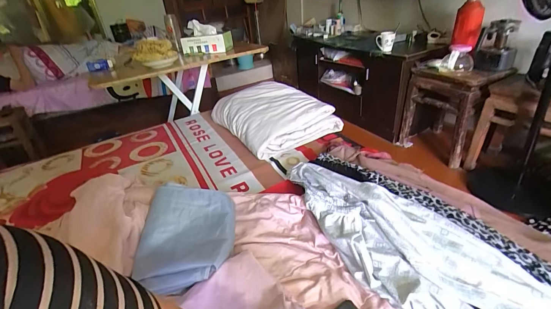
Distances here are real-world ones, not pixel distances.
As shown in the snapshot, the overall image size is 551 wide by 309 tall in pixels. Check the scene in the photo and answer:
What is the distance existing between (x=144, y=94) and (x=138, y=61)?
1425 mm

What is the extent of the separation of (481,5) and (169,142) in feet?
6.66

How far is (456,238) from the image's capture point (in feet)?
1.95

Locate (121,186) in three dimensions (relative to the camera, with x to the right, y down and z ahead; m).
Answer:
(-0.416, 0.086, 0.775)

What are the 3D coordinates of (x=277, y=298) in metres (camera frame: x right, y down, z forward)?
(0.005, 0.265, 0.526)

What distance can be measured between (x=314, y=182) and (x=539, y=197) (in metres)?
1.74

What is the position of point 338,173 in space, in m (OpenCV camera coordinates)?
(0.176, 0.053, 0.802)

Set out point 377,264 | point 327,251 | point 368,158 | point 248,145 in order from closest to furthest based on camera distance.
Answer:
point 377,264 < point 327,251 < point 368,158 < point 248,145

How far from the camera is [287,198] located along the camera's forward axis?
0.80 m

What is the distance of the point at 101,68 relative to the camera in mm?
1357

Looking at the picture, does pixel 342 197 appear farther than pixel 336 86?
No

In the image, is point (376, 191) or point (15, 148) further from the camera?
point (15, 148)

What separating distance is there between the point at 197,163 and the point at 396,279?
0.79 meters

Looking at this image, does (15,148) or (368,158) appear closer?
(368,158)

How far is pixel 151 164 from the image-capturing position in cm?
109.9

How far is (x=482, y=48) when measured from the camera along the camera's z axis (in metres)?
1.77

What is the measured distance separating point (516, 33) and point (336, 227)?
1.83 m

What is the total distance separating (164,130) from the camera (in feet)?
4.43

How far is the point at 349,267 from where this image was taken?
0.60 m

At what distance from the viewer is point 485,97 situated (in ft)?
5.31

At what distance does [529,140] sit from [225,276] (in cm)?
166.8

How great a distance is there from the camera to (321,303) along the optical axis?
0.55m

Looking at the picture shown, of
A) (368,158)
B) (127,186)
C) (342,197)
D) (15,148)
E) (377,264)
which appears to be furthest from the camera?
(15,148)
